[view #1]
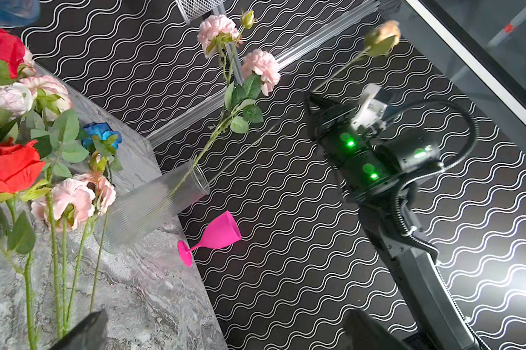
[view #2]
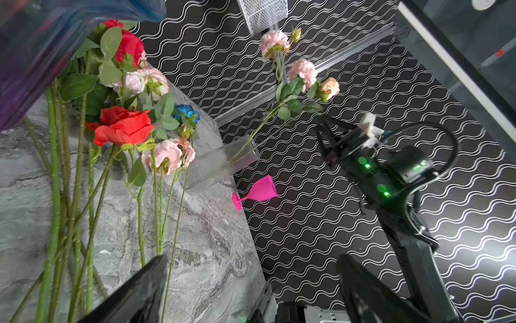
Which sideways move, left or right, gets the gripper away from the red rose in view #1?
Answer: right
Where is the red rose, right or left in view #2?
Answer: left
